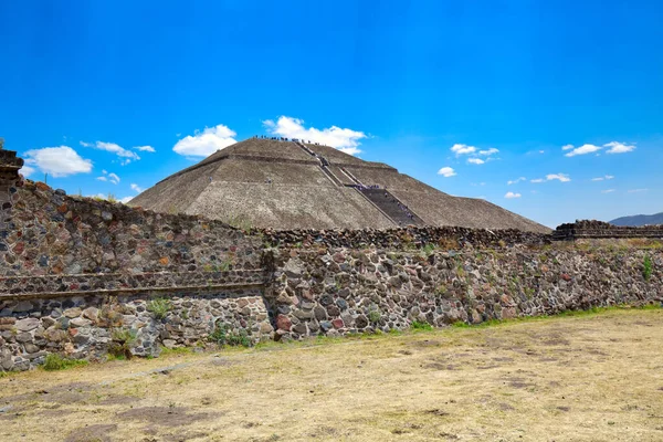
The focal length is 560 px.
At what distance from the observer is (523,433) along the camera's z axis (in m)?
5.45

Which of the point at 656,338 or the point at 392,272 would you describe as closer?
the point at 656,338

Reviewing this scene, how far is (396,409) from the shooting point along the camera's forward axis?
6625mm

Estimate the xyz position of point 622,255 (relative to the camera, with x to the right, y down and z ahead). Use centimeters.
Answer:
(1046, 125, 2025)

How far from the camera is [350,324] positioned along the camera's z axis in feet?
43.2

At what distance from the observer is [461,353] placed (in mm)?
10586

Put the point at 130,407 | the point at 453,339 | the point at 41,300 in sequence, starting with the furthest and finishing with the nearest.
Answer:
the point at 453,339, the point at 41,300, the point at 130,407

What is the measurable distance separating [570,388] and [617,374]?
4.40 feet

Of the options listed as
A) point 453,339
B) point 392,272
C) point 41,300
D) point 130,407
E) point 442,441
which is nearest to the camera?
point 442,441

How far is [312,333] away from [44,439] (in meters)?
7.18

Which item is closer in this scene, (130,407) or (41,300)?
(130,407)

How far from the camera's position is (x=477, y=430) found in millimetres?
5629

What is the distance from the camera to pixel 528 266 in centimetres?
1723

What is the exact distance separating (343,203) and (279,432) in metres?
33.1

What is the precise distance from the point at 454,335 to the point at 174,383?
22.5 feet

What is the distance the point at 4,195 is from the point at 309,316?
6581 mm

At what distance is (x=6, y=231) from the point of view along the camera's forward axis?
34.0ft

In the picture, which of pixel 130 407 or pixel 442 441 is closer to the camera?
pixel 442 441

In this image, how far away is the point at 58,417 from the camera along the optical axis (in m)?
6.84

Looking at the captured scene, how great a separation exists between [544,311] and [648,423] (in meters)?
11.6

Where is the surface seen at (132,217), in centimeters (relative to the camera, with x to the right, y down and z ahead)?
(-415, -8, 1174)

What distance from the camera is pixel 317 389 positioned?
796 cm

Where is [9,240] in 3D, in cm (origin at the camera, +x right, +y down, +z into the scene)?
(-592, 36, 1037)
